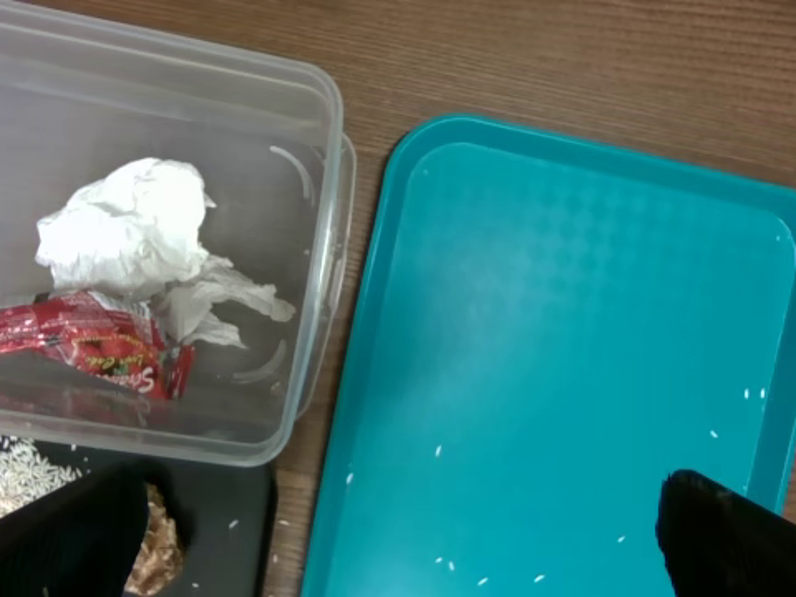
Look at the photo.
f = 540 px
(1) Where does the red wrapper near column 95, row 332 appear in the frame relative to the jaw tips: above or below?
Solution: Above.
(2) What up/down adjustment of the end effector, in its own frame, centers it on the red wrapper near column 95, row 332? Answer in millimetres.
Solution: Down by 69 millimetres.
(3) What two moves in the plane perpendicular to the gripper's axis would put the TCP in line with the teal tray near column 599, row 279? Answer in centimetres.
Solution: Right by 13.0 centimetres, down by 7.3 centimetres.
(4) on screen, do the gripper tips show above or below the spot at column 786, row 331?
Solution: Below.
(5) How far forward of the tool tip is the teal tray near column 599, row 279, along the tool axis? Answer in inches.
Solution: 10.1 inches.
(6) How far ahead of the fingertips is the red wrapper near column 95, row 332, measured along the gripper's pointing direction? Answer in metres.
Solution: 0.178 metres.
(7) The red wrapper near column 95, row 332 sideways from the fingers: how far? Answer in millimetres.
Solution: Left by 164 millimetres.
